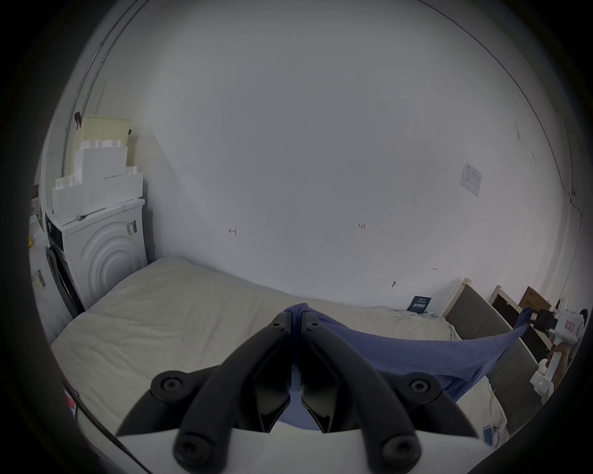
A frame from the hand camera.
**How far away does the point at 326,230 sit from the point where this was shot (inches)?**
33.6

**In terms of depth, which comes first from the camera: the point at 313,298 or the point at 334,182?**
point at 334,182

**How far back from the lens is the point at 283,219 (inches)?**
33.4

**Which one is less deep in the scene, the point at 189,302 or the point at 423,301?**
point at 189,302

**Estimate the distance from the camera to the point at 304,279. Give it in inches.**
37.3

